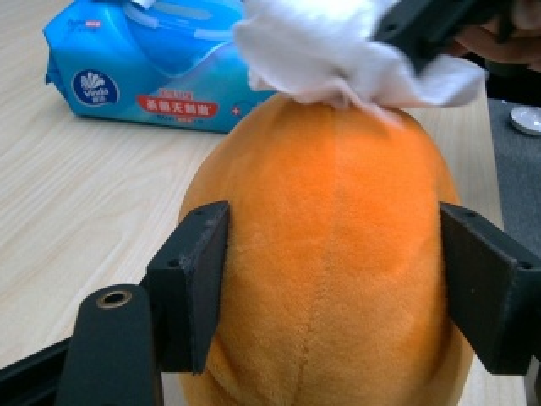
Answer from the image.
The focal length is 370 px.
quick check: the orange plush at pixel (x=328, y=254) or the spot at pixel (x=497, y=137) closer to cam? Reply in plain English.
Closer: the orange plush at pixel (x=328, y=254)
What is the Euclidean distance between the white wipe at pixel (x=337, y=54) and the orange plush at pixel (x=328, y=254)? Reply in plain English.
Roughly 5.4 centimetres.
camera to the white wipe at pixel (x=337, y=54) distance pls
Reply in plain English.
Estimated at 9.6 centimetres.
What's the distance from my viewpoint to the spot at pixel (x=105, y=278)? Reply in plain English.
It's 20.8 centimetres away.
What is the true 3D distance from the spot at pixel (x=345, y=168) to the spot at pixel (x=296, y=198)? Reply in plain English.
Looks like 1.3 centimetres.
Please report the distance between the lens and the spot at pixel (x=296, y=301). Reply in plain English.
Maybe 7.5 centimetres.
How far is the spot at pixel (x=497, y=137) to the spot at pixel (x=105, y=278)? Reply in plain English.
153.7 centimetres or so.
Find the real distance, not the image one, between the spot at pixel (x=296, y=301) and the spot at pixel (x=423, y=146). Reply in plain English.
roughly 5.3 centimetres
